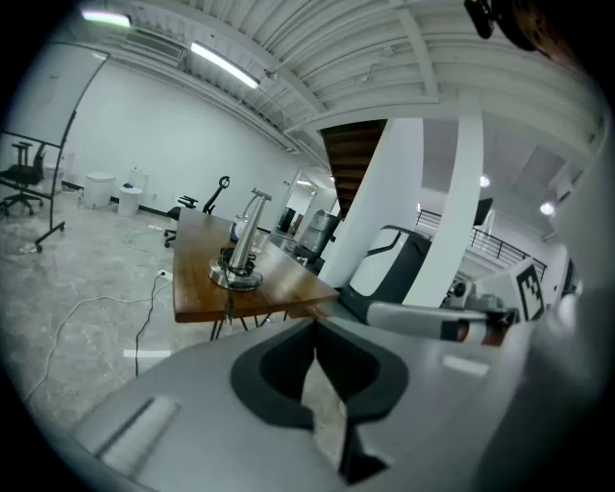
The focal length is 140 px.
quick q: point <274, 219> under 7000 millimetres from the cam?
yep

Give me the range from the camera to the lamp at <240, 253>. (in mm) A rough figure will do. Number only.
360

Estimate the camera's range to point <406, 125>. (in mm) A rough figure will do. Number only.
1513

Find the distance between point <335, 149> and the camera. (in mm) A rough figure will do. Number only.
2393

